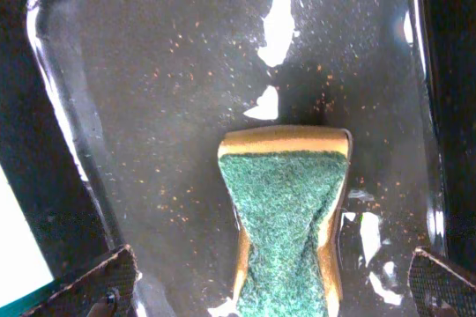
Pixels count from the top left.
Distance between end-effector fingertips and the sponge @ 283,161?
36mm
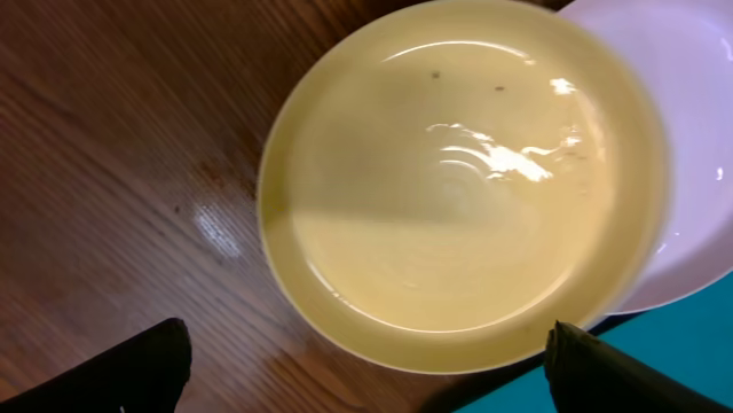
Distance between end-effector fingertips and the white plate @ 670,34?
223mm
